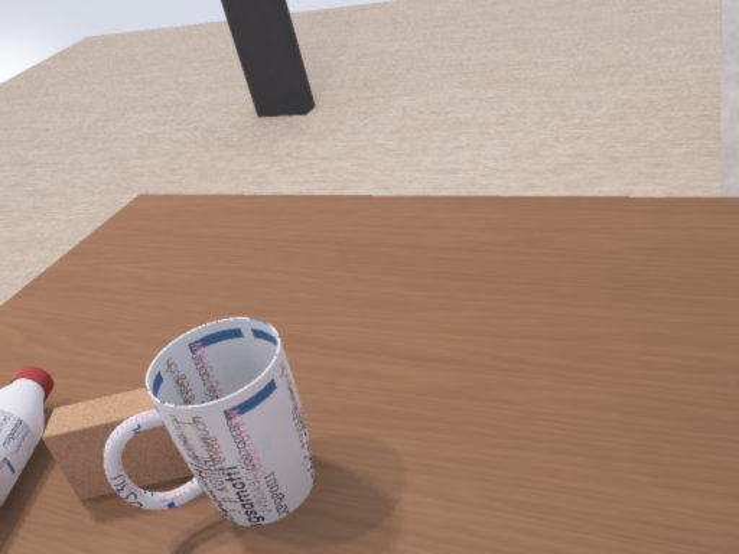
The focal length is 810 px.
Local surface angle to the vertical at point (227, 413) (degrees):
0°
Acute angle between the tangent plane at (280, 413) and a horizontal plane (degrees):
88°
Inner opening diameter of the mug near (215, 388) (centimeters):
7.8 centimeters
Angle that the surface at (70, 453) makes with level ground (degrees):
90°
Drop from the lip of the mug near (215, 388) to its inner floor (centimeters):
10.0 centimeters
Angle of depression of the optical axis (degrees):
31°
